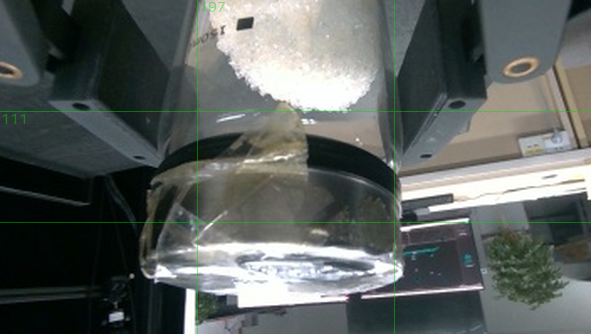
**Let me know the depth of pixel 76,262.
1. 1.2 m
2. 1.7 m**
1.

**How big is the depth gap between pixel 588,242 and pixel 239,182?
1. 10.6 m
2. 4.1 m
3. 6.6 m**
2.

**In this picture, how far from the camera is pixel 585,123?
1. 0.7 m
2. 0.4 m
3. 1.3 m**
3.

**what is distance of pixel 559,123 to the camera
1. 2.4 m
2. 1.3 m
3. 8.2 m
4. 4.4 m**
2.

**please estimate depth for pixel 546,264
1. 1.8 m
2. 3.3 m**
2.

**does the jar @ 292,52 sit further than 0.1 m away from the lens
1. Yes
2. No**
2.

